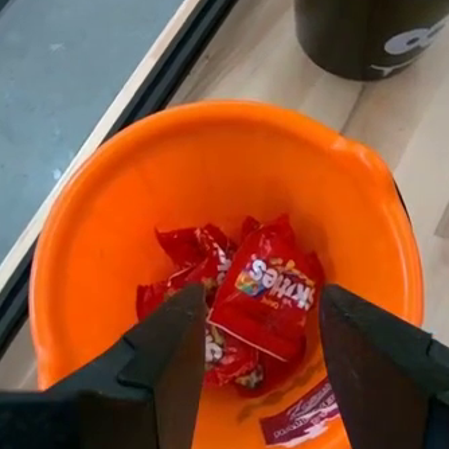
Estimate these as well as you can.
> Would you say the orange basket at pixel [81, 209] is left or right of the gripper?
left
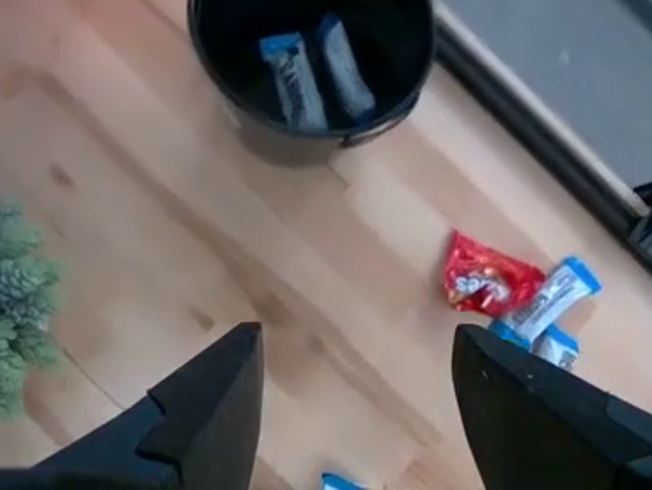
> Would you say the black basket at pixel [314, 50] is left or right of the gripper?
left
